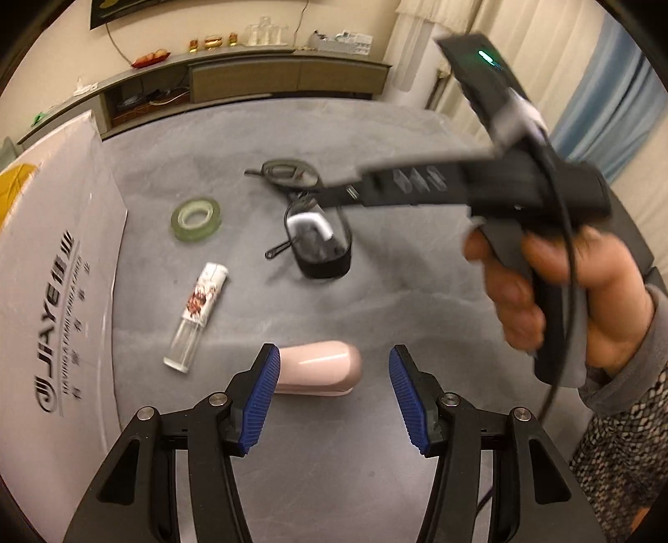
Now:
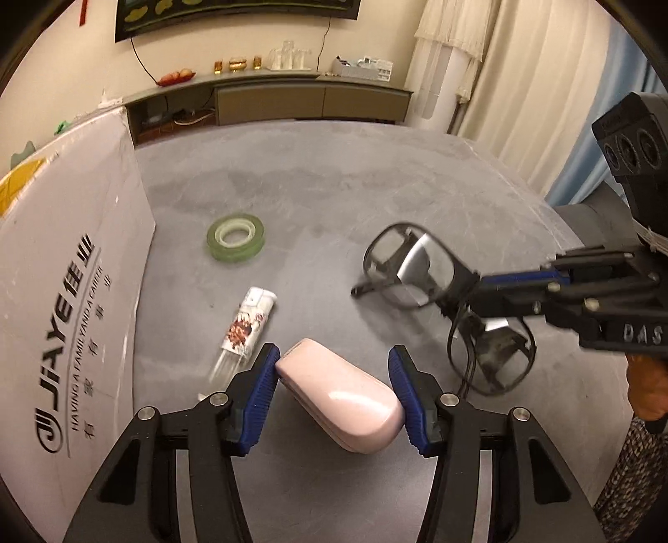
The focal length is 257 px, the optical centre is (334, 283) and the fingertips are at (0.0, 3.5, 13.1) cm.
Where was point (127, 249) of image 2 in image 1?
[102, 239]
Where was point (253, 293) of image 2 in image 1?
[208, 268]
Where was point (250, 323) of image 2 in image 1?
[205, 295]
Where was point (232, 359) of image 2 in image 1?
[190, 326]
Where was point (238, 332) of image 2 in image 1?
[195, 303]
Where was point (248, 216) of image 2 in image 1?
[207, 199]
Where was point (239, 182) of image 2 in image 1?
[202, 166]
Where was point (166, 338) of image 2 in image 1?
[138, 312]
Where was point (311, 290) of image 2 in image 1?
[261, 263]
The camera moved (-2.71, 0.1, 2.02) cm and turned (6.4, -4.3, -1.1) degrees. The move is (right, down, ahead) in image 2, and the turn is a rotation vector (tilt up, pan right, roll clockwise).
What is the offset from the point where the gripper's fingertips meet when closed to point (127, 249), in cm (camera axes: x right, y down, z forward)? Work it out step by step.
Match in image 1: (102, 239)
Lens distortion: too large to triangulate
Estimated depth ≈ 13.5 cm
Right of the camera ≈ -14.3 cm
Down from the camera ≈ -2.3 cm
From the fingertips = (right, down, depth) - fingertips = (-14.3, -2.3, 13.5) - (0.0, 3.5, 13.1) = (-14.3, -5.8, 0.4) cm
Between the fingers? no
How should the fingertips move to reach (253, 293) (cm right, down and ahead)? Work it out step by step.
Match in image 1: (208, 268)
Lens distortion: too large to triangulate
Estimated depth ≈ 15.9 cm
Right of the camera = (x - centre x) × depth / focal length = (253 - 334) × 15.9 / 257 = -5.0 cm
Down from the camera = (y - centre y) × depth / focal length = (293 - 283) × 15.9 / 257 = 0.6 cm
From the fingertips = (right, down, depth) - fingertips = (-5.0, 0.6, 15.9) - (0.0, 3.5, 13.1) = (-5.0, -2.9, 2.8) cm
Between the fingers? no
